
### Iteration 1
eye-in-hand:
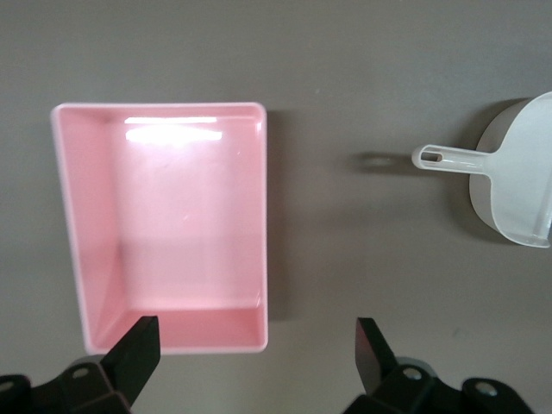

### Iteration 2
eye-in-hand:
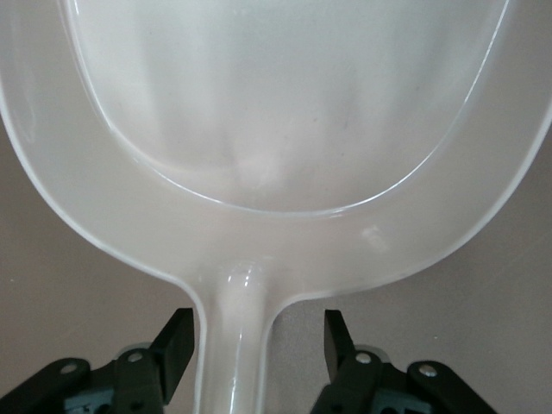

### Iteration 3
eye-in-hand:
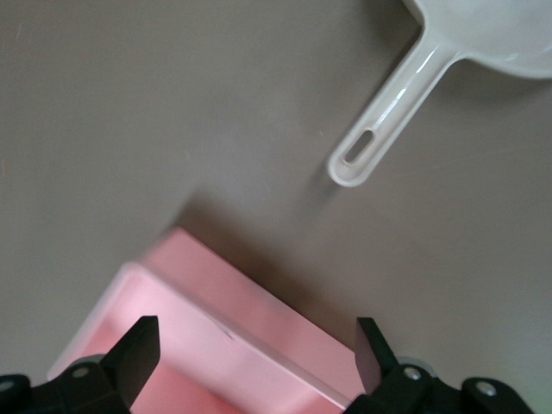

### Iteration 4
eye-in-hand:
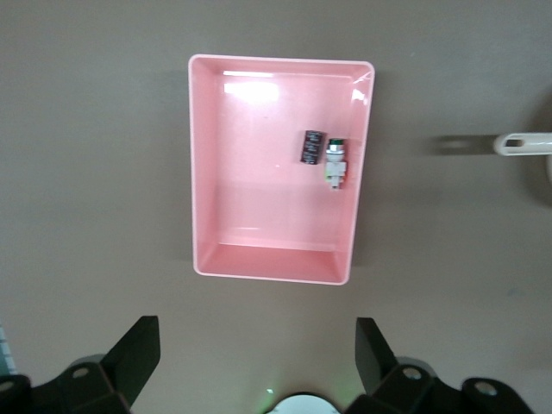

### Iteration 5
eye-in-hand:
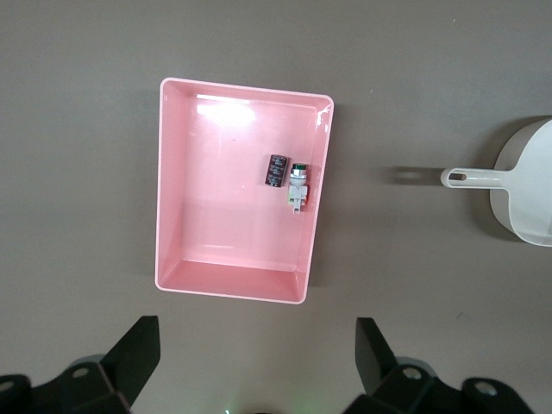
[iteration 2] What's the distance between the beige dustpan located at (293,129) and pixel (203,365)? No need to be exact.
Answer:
~12 cm
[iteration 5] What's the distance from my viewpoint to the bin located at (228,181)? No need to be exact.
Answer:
~59 cm
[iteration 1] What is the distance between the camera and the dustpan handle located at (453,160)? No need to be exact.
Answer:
~43 cm
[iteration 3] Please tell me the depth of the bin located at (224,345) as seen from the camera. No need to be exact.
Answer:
~48 cm
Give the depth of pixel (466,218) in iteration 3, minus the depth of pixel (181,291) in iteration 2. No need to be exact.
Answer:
14 cm
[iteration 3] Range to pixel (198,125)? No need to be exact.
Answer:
~36 cm
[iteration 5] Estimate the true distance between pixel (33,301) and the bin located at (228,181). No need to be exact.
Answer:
~45 cm
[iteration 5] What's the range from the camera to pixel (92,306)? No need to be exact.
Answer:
~65 cm
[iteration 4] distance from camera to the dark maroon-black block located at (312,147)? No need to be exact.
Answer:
~55 cm
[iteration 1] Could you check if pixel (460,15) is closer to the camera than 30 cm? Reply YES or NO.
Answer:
NO
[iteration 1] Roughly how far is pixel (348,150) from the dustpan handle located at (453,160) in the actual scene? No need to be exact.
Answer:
~14 cm
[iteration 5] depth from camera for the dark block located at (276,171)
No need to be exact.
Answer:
~57 cm
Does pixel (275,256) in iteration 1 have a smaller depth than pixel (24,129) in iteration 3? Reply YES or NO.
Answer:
NO
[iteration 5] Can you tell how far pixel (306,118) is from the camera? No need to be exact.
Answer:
~57 cm
